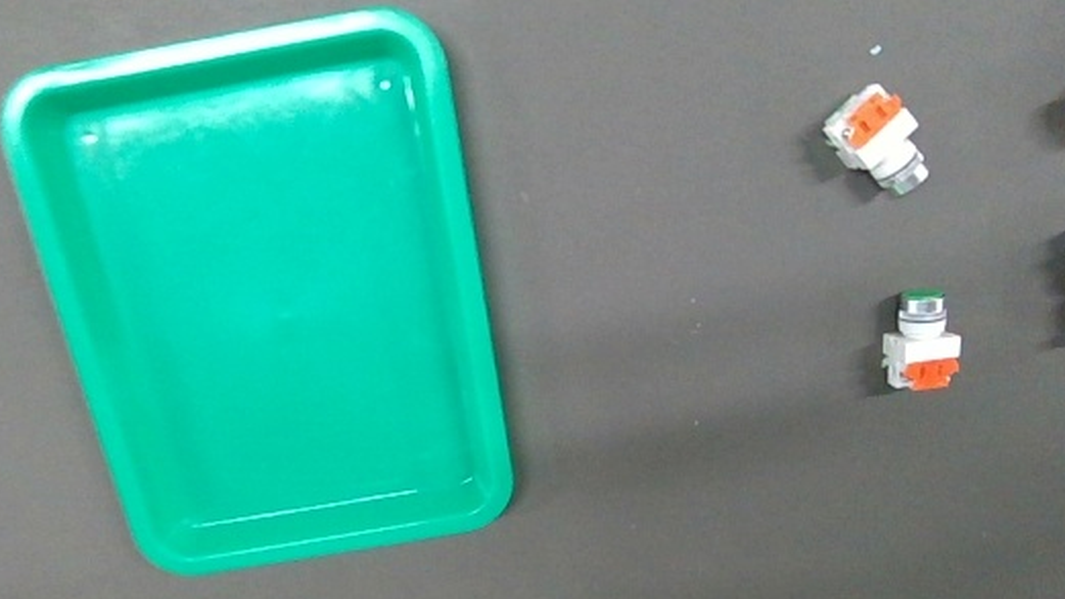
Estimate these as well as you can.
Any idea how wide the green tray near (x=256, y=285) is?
Around 270 millimetres
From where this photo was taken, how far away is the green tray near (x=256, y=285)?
Around 521 millimetres
